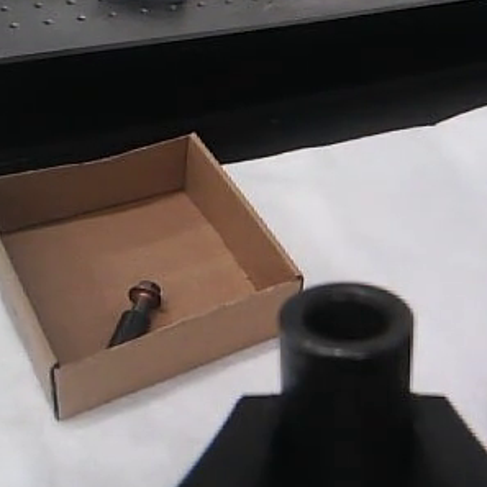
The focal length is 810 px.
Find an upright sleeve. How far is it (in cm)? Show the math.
Location: (346, 371)
Endpoints: (279, 416), (410, 416)
Size in the image = 410 − 279 = 131 px
Physical size ≈ 1.7 cm
Distance = focal length × physical size / size in the image = 810 × 1.7 / 131 = 10.5 cm
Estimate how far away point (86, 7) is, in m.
0.630
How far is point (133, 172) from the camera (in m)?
0.546
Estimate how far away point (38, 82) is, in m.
0.588
